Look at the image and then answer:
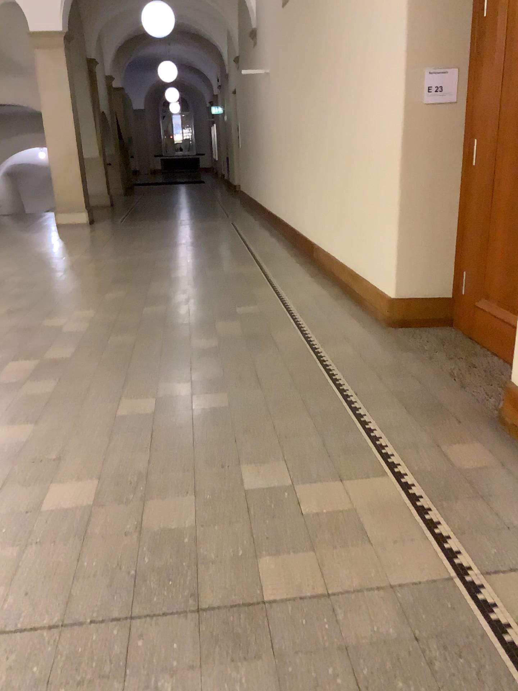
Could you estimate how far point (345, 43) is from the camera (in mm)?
4871

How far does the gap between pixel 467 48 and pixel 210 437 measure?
9.54 feet

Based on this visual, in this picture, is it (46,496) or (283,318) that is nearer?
(46,496)

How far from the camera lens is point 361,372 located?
3.46 meters

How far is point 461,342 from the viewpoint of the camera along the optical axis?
387 centimetres

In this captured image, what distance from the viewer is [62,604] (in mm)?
1764

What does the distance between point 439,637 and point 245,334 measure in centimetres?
281

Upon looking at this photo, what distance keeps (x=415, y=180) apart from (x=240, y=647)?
10.6 feet

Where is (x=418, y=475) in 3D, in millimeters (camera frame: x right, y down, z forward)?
(664, 568, 2381)

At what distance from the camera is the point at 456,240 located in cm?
400

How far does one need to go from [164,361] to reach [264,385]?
78cm

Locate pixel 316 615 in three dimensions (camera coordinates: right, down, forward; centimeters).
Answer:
(17, 82, 169)

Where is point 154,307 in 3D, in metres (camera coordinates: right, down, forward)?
(-0.89, -0.26, 4.93)

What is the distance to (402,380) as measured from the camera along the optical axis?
332 cm

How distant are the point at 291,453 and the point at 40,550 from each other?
1111mm

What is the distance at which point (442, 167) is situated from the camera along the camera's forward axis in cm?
391

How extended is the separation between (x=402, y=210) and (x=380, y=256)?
1.44 ft

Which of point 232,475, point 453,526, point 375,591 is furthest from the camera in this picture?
point 232,475

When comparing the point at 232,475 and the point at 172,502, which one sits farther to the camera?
the point at 232,475

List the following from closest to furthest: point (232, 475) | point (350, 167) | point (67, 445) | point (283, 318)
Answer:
point (232, 475) → point (67, 445) → point (283, 318) → point (350, 167)

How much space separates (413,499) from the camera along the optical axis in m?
2.22

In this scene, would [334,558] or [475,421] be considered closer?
[334,558]

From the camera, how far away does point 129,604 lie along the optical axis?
1.75 meters
